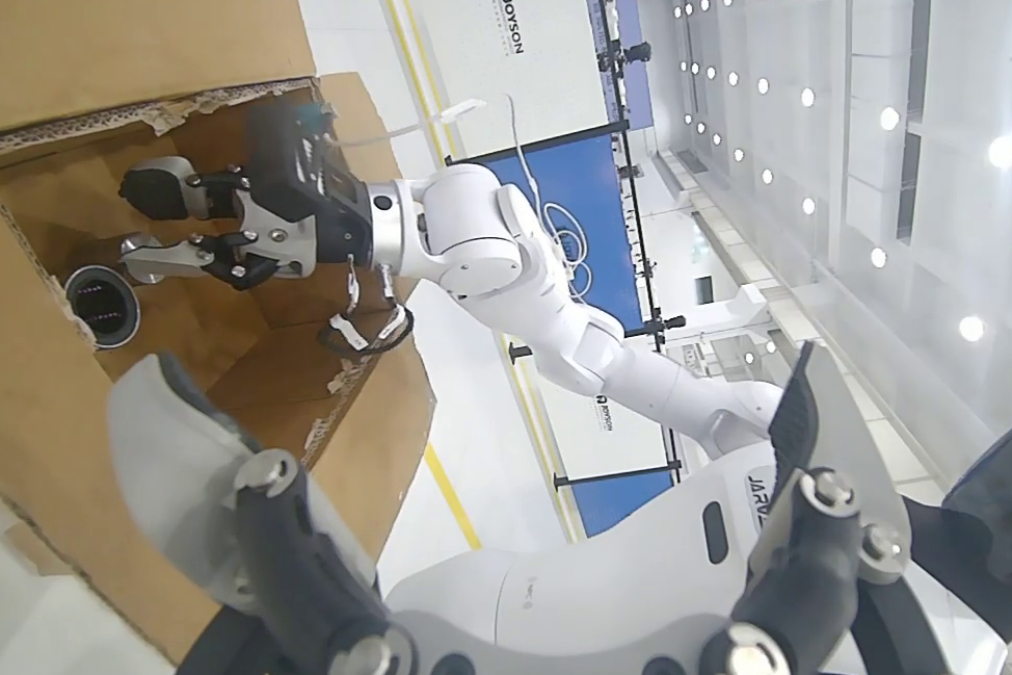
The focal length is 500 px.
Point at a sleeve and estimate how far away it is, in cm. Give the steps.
Position in the image: (104, 305)
Edge pixels: (80, 268), (130, 340)
Size in the image = √((130 - 80)² + (340 - 268)²) = 88 px
Physical size ≈ 4.9 cm
Distance = focal length × physical size / size in the image = 500 × 4.9 / 88 = 27.8 cm
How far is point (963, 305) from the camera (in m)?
4.93
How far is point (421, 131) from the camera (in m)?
2.82
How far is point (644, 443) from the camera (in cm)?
403.4
